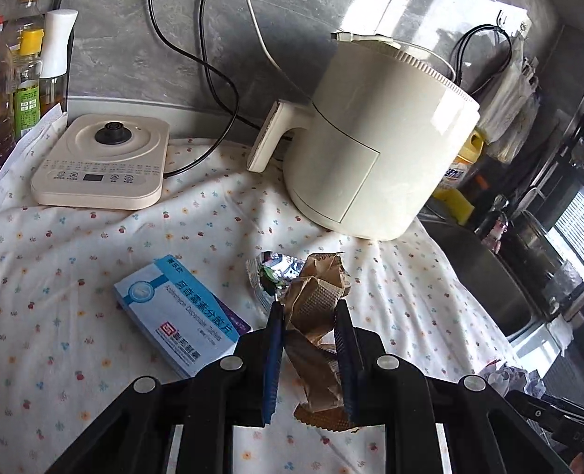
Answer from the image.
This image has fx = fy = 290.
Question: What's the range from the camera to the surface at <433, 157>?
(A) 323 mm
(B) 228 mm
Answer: A

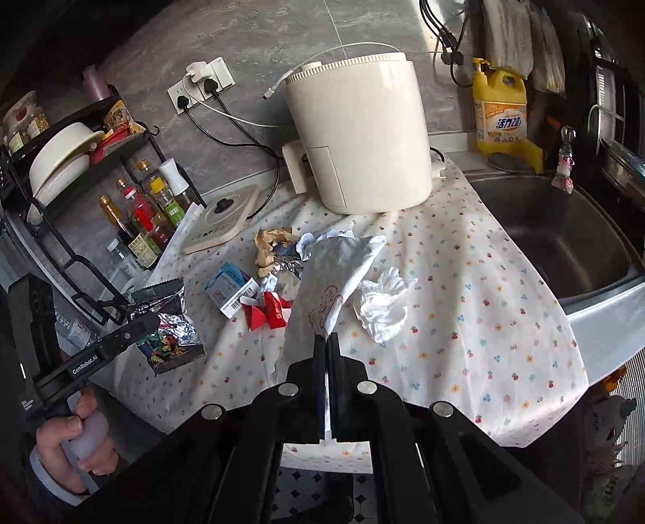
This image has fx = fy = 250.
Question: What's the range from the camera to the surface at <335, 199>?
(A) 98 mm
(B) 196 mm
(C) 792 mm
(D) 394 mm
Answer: D

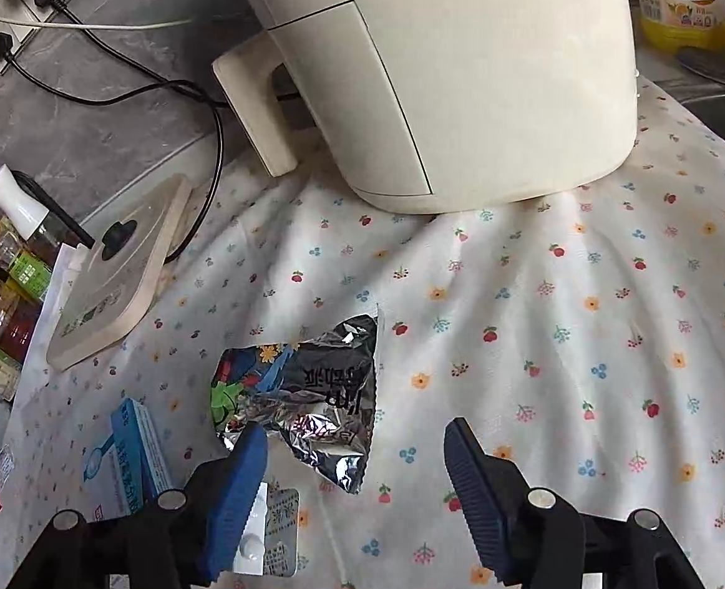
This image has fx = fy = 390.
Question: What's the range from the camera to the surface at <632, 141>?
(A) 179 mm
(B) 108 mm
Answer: A

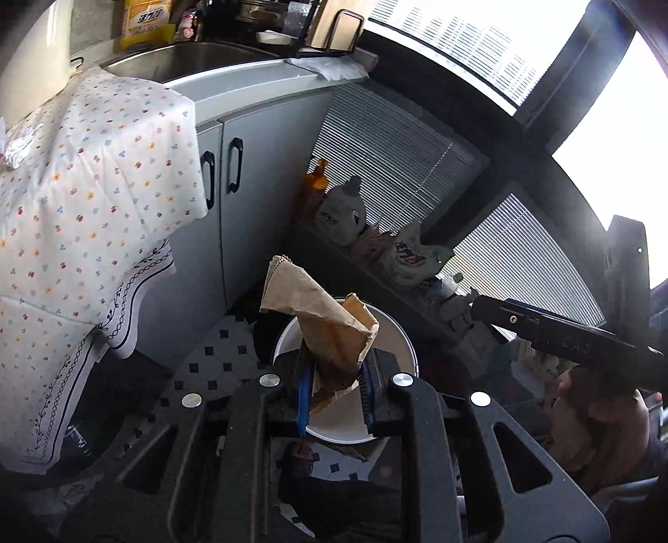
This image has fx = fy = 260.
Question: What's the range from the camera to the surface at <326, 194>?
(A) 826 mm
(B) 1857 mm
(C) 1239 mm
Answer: A

